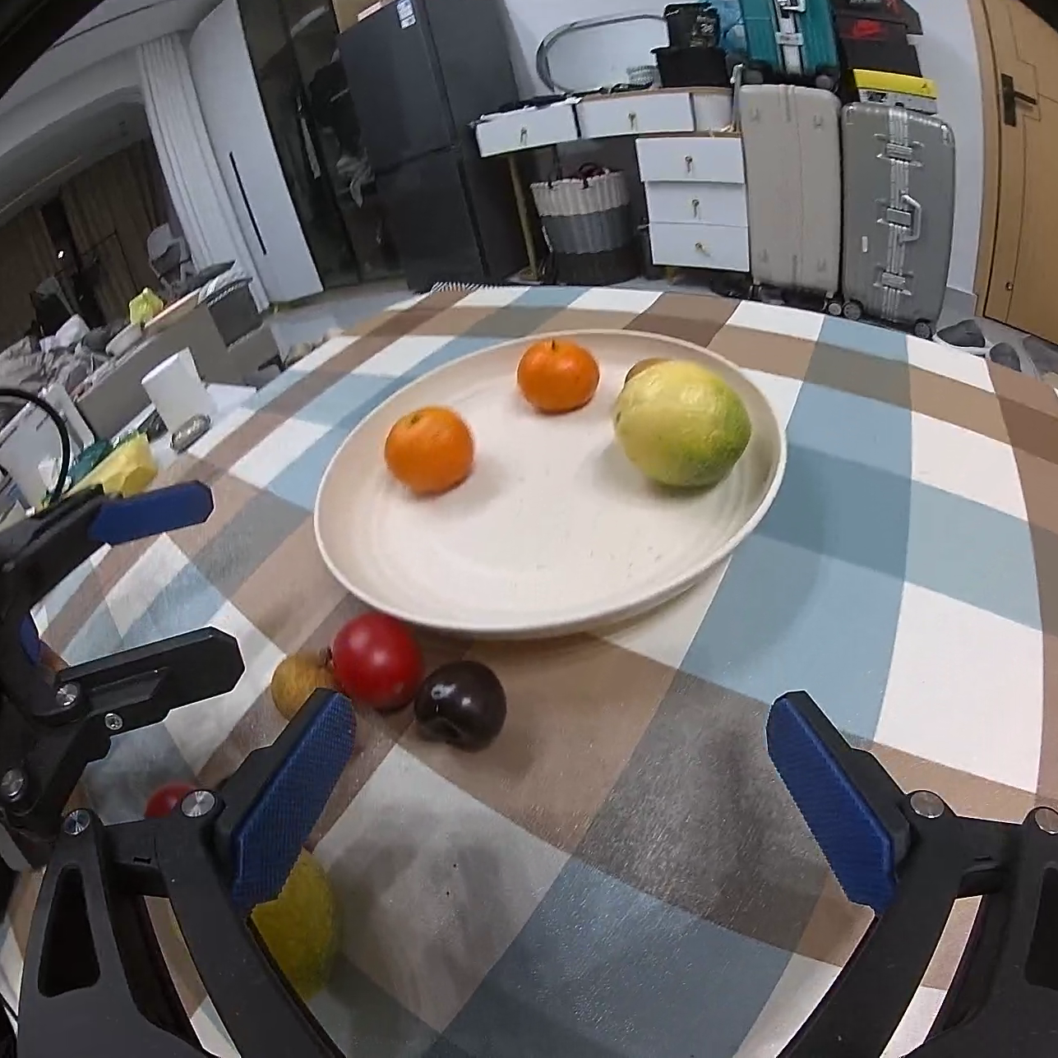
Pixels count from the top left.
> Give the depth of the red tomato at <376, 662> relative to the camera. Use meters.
0.15
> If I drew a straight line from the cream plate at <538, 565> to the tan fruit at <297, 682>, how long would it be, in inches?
4
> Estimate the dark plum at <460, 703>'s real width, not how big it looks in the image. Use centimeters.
3
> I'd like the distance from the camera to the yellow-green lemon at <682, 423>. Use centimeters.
19
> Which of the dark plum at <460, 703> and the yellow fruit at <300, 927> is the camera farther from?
dark plum
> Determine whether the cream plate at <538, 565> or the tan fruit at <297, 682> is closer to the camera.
tan fruit
